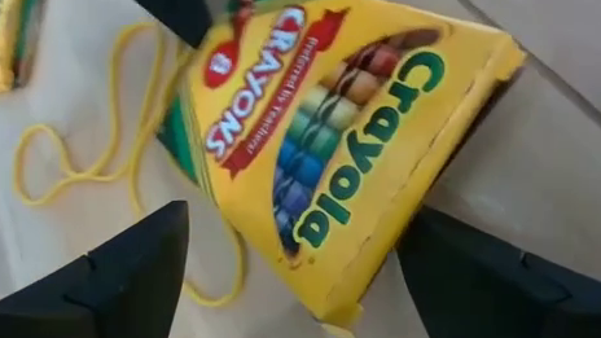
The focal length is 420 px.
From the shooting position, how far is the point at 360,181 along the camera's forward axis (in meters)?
0.102

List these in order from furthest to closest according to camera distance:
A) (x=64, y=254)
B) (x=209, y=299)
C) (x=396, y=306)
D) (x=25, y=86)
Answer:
(x=25, y=86), (x=64, y=254), (x=209, y=299), (x=396, y=306)

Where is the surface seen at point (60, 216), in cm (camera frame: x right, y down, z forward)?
(-11.2, 2.2, 18.7)

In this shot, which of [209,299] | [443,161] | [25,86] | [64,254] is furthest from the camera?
[25,86]

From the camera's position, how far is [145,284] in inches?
2.95

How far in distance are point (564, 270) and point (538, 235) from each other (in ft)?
0.122

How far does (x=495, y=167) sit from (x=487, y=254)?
1.66 inches

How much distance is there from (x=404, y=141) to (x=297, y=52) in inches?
1.73

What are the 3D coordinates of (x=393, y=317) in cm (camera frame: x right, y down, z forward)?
(2.5, 4.0, 11.9)

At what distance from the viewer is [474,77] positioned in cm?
9.5

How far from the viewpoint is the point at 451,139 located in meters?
0.095

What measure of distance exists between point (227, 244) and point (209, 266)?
1.1 centimetres

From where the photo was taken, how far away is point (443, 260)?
0.286 feet

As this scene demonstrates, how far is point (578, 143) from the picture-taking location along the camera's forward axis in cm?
10.7

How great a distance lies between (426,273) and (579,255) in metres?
0.038

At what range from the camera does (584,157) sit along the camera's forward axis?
0.348 feet

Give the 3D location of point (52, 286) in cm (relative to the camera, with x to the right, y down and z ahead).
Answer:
(-3.8, 1.8, 6.1)

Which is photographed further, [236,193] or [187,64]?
[187,64]

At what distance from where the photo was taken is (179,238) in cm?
9.5

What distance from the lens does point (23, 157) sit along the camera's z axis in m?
0.208

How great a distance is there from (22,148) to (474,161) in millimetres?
213

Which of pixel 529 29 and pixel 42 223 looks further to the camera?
pixel 42 223
